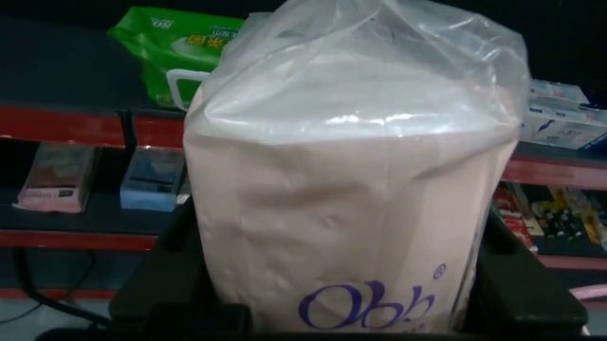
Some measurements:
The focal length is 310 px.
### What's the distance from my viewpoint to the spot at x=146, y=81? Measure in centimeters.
31.8 centimeters.

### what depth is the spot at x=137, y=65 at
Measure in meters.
0.386 meters.

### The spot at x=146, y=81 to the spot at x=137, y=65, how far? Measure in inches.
3.6 inches.

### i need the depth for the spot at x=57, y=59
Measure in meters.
0.371 meters.

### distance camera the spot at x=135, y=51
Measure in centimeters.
27.6 centimeters.

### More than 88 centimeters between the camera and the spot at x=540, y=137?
No.

